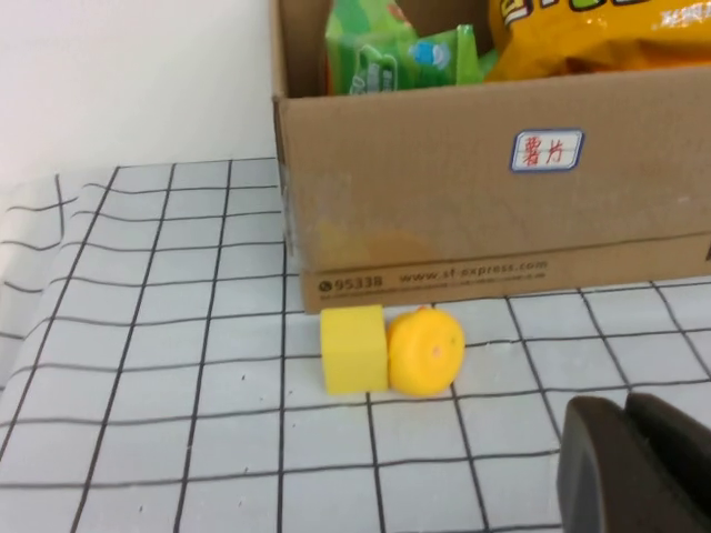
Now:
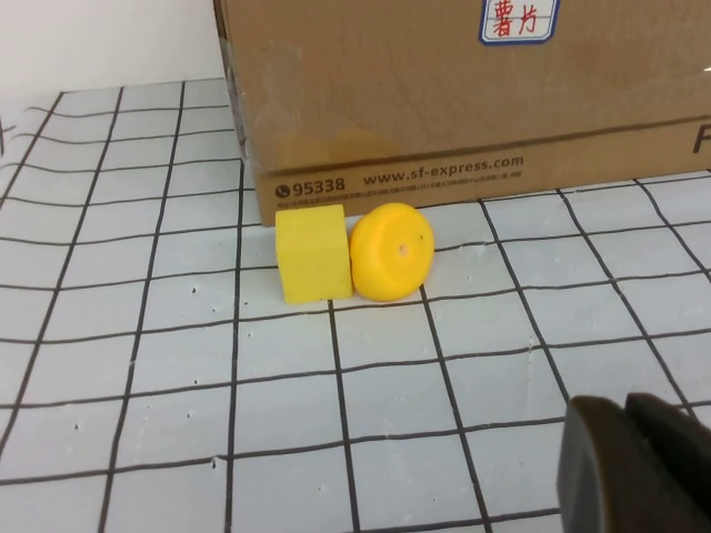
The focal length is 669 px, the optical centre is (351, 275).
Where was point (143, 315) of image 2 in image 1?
[198, 400]
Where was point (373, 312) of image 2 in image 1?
[407, 407]
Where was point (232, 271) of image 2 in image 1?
[278, 359]
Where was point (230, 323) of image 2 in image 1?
[277, 412]
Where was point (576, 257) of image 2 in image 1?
[595, 359]
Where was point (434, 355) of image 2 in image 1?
[464, 454]
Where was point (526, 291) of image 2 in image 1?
[548, 393]
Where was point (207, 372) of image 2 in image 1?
[256, 460]
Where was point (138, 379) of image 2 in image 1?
[194, 464]
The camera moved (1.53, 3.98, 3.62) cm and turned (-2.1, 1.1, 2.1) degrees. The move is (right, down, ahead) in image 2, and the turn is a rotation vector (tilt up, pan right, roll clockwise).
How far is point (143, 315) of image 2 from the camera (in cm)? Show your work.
Same point in image 1: (198, 400)
Lens distortion: small
With the camera's turn undone = (198, 400) rotated by (2.1, -1.1, -2.1) degrees = (190, 381)
Parallax in y = 381 - 315 = 66 px
Pixels from centre = 381 - 275 = 106 px
Depth = (focal length × move down - pixels from centre × move ahead) / parallax = (669 × 3.98 - 106 × 3.62) / 66 = (2662.62 - 383.72) / 66 = 2278.9 / 66 = 34.5 cm
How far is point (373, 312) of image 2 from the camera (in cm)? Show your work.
Same point in image 1: (407, 407)
Lens distortion: small
With the camera's turn undone = (407, 407) rotated by (2.1, -1.1, -2.1) degrees = (398, 380)
Parallax in y = 380 - 312 = 68 px
Pixels from centre = 380 - 275 = 105 px
Depth = (focal length × move down - pixels from centre × move ahead) / parallax = (669 × 3.98 - 105 × 3.62) / 68 = (2662.62 - 380.1) / 68 = 2282.52 / 68 = 33.6 cm
